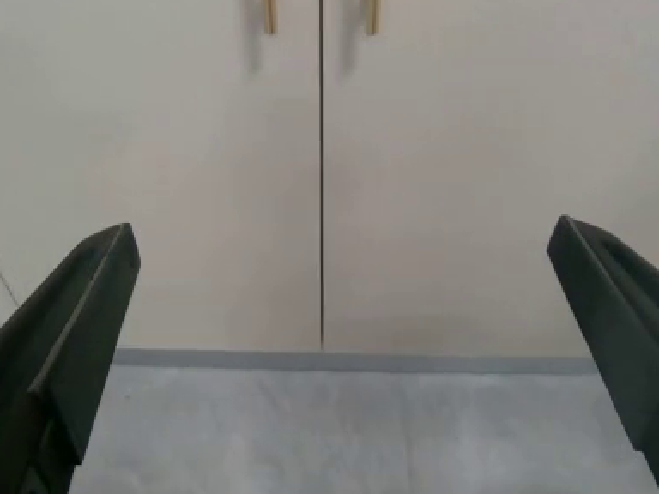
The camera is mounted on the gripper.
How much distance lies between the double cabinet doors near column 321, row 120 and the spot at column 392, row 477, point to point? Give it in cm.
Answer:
About 44.7 centimetres.
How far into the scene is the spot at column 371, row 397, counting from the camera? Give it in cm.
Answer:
About 73.9 centimetres.
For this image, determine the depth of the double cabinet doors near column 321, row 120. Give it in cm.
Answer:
About 46.1 centimetres.
